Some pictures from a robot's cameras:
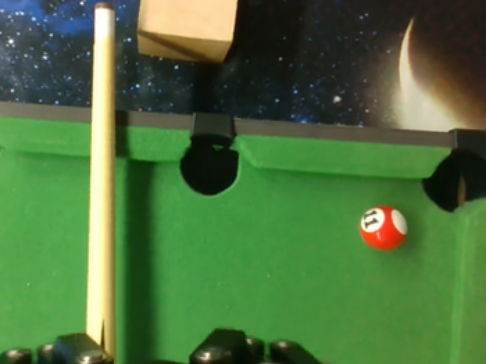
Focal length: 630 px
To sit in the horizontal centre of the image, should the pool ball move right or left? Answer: left
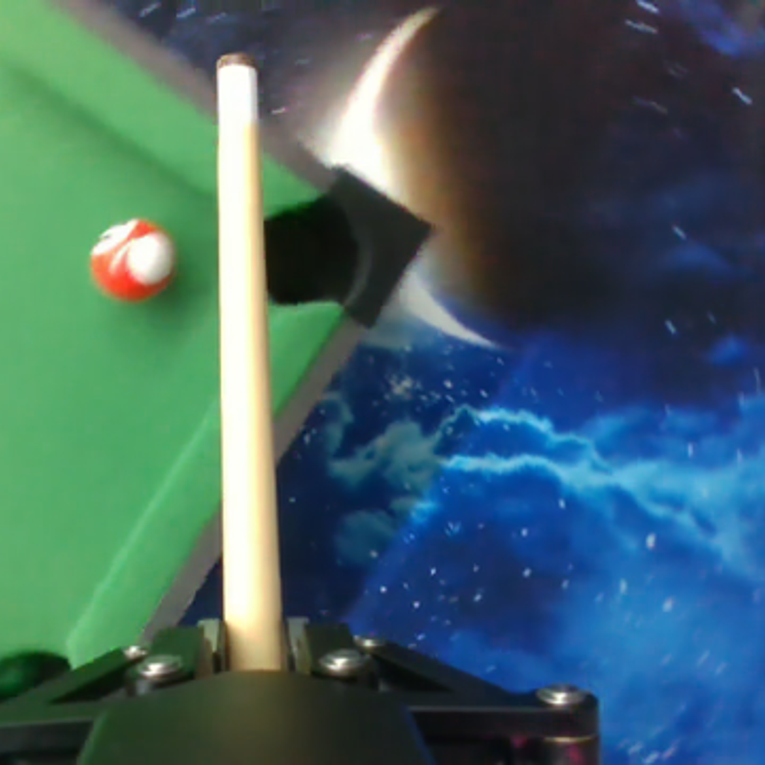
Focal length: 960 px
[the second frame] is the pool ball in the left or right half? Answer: left
